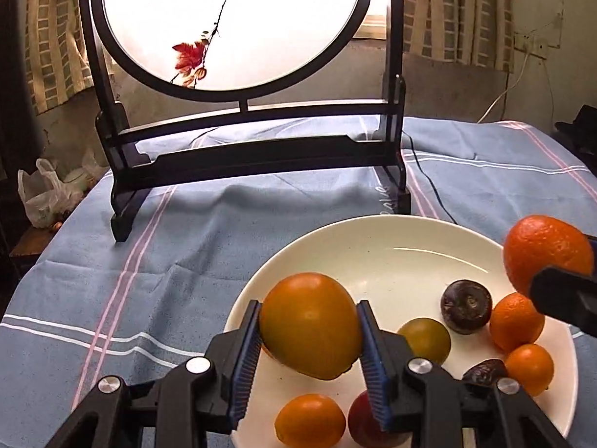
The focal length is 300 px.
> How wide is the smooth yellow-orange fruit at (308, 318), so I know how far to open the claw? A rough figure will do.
The real width of the smooth yellow-orange fruit at (308, 318) is roughly 3 cm.
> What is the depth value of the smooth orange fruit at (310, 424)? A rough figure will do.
The camera sees the smooth orange fruit at (310, 424) at a depth of 14 cm.
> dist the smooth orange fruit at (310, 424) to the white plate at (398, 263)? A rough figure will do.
The distance separating the smooth orange fruit at (310, 424) and the white plate at (398, 263) is roughly 16 cm.
